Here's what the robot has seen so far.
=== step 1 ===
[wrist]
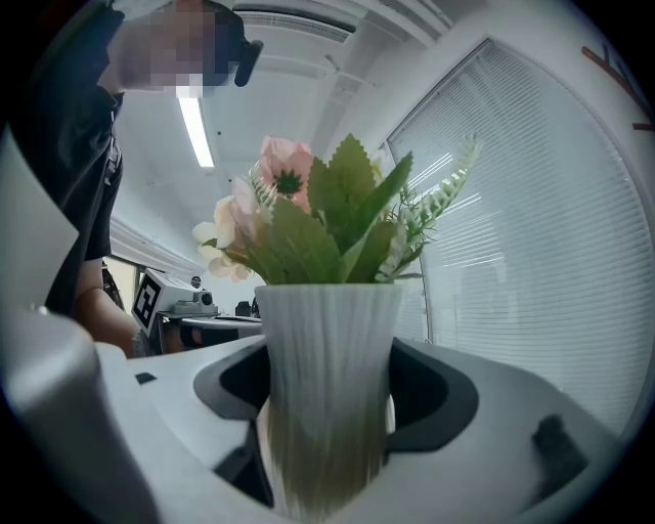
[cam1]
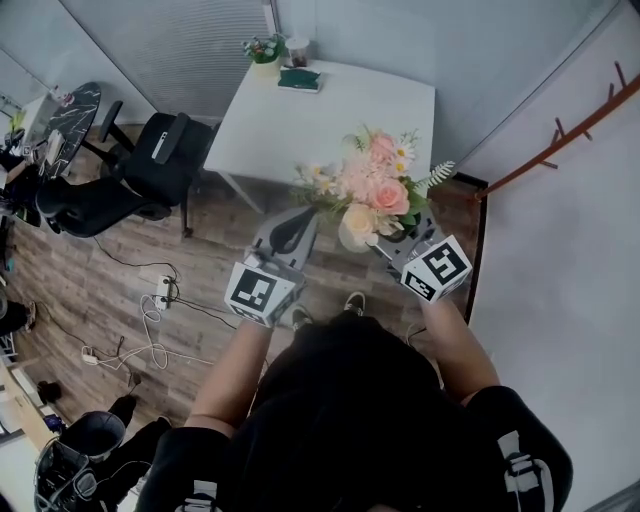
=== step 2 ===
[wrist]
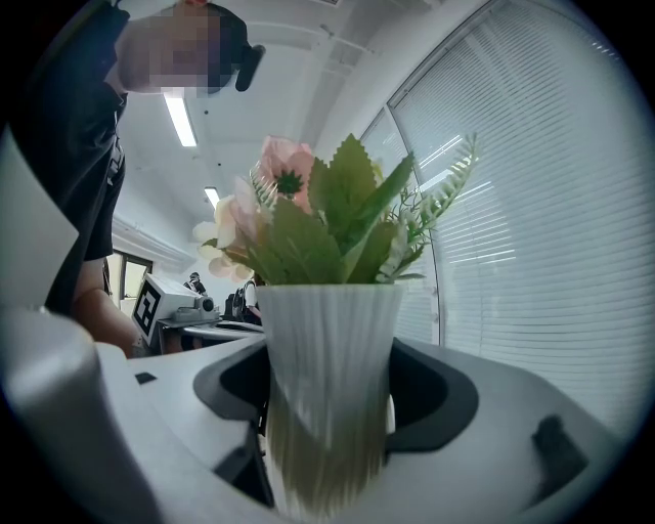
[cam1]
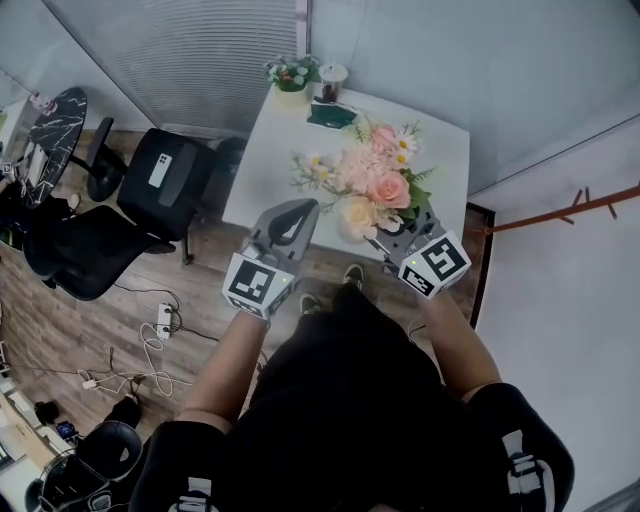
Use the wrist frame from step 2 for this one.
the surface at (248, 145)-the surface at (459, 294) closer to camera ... The surface at (459, 294)
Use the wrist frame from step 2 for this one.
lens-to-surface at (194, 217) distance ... 3.62 m
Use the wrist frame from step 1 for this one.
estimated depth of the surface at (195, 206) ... 2.96 m
